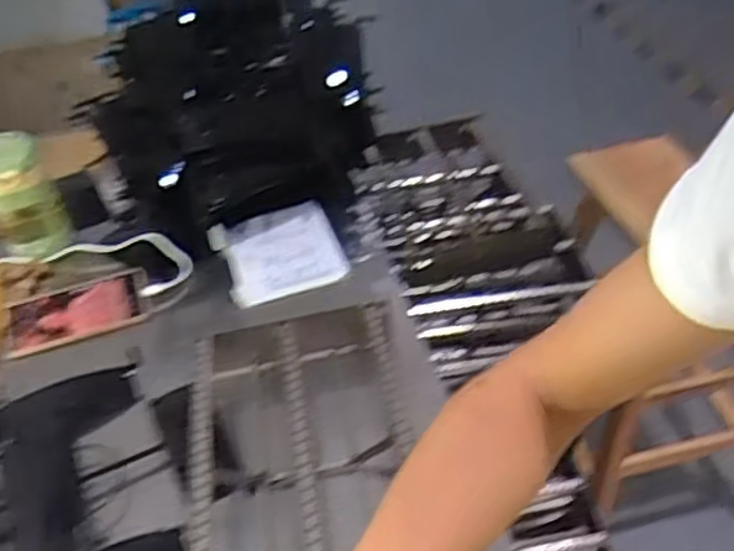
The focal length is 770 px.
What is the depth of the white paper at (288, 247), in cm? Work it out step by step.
Endpoints: (230, 295), (348, 261)
True size ≈ 15.2 cm
Size in pixels = √((348 - 230)² + (295 - 261)²) = 123 px
Depth = focal length · true size / size in pixels = 770 · 15.2 / 123 = 95.2 cm
